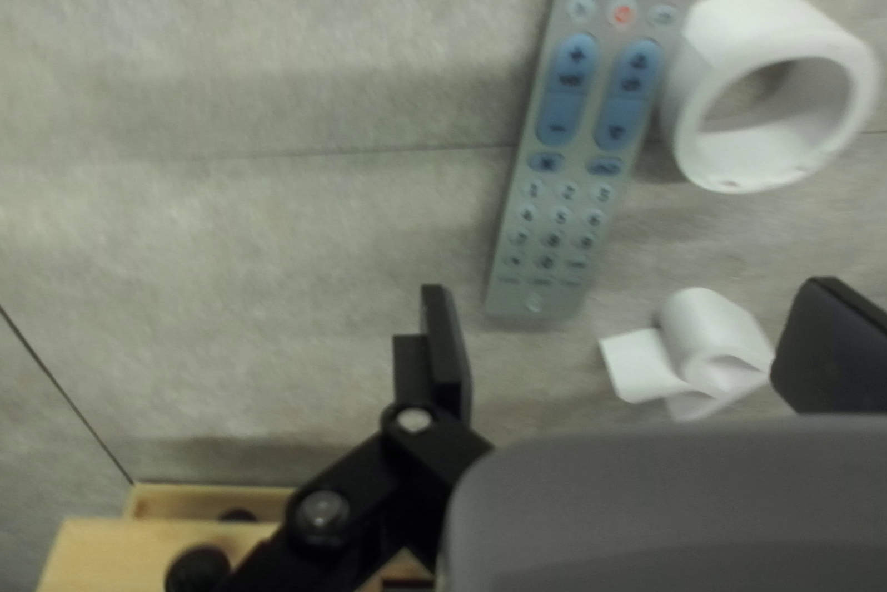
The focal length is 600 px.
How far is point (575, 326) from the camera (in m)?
0.34
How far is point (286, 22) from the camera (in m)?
0.22
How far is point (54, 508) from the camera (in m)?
0.51
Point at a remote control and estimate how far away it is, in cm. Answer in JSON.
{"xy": [613, 31], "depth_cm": 20.6}
